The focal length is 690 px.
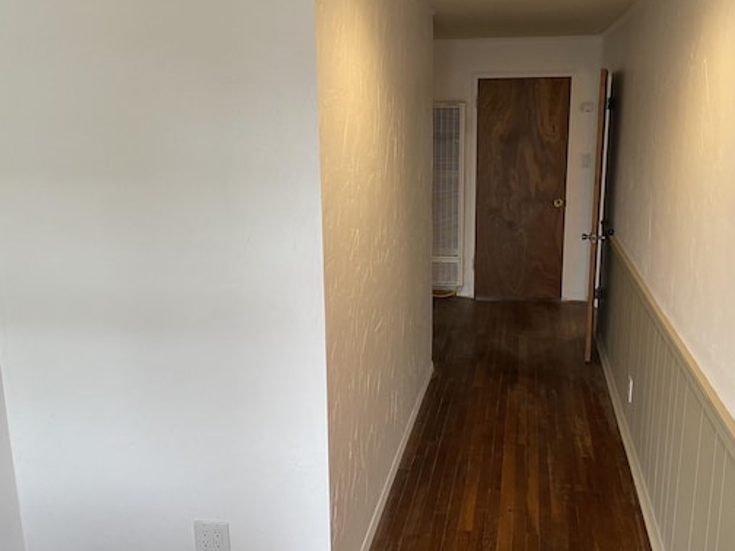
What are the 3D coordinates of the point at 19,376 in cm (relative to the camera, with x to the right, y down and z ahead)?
(-104, 30, 213)

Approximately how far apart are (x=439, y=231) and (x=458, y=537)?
3.54 metres

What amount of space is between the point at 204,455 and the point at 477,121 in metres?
4.19

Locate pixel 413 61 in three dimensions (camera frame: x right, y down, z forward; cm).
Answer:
(22, -101, 322)

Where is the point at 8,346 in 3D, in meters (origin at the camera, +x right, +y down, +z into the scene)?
(-1.07, 0.21, 2.11)

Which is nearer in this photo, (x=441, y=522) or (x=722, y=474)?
(x=722, y=474)

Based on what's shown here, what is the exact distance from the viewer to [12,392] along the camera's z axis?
2.15m

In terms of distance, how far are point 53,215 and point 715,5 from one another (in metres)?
2.06

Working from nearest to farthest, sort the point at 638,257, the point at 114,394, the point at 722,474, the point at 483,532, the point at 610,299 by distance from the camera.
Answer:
the point at 722,474 < the point at 114,394 < the point at 483,532 < the point at 638,257 < the point at 610,299

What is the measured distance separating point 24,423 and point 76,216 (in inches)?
27.0

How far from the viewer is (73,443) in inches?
85.4

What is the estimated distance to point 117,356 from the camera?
206 cm

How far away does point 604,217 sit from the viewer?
15.4 feet

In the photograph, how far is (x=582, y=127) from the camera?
5451mm

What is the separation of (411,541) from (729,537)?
126 centimetres

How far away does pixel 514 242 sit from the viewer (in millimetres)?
5780

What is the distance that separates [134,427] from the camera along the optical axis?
2113 mm

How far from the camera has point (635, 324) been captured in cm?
324

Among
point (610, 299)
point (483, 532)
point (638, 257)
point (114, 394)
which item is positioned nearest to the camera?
point (114, 394)

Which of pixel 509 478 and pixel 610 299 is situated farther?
pixel 610 299

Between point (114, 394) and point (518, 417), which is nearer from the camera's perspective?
point (114, 394)

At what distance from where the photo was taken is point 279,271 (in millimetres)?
1899

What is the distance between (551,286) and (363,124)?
390cm
